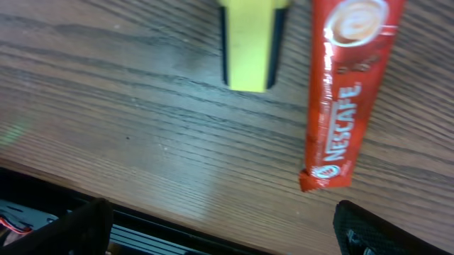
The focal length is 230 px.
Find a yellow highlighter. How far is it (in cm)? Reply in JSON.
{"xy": [252, 18], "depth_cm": 7.8}
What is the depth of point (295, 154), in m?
0.143
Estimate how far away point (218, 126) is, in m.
0.139
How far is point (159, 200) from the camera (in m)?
0.219
